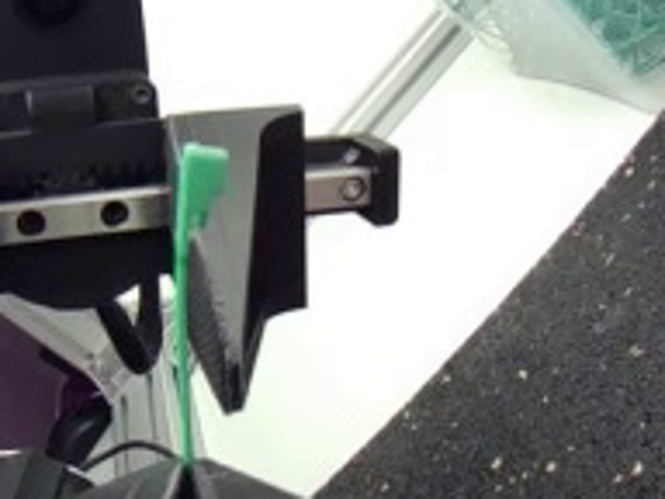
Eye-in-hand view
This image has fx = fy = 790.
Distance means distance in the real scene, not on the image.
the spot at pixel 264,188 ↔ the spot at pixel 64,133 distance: 5 cm
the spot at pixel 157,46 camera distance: 75 cm
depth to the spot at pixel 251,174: 16 cm
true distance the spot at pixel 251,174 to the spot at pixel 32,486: 32 cm
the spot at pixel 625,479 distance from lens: 32 cm
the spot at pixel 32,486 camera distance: 40 cm
